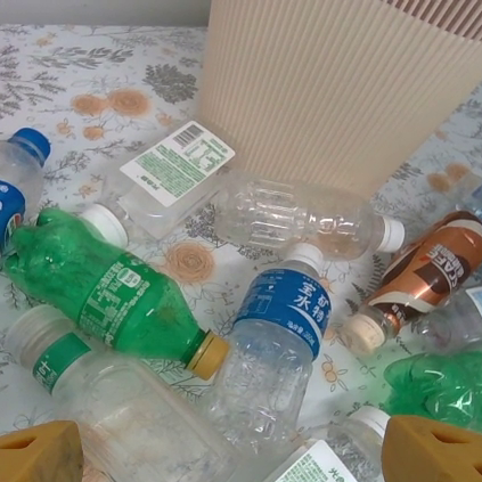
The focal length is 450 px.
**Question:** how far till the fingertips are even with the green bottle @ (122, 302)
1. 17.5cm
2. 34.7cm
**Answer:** 1. 17.5cm

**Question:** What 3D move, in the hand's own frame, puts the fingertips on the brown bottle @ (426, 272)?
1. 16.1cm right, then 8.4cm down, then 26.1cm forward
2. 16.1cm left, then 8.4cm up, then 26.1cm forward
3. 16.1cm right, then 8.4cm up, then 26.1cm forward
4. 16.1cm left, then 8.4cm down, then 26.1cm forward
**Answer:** 1. 16.1cm right, then 8.4cm down, then 26.1cm forward

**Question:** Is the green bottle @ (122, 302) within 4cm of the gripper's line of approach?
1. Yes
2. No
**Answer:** 2. No

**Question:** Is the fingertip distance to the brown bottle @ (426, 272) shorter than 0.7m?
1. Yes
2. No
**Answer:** 1. Yes

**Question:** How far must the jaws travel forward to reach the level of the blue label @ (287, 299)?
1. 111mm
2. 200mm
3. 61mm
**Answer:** 2. 200mm

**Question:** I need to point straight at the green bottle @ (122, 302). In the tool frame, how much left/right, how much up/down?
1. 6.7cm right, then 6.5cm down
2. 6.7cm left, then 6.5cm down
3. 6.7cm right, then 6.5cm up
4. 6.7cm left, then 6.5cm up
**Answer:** 2. 6.7cm left, then 6.5cm down

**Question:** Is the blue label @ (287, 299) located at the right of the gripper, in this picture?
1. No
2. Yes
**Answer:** 2. Yes

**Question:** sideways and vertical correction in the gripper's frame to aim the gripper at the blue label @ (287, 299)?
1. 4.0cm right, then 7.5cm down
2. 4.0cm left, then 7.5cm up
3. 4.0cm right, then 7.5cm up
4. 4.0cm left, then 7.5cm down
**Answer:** 1. 4.0cm right, then 7.5cm down

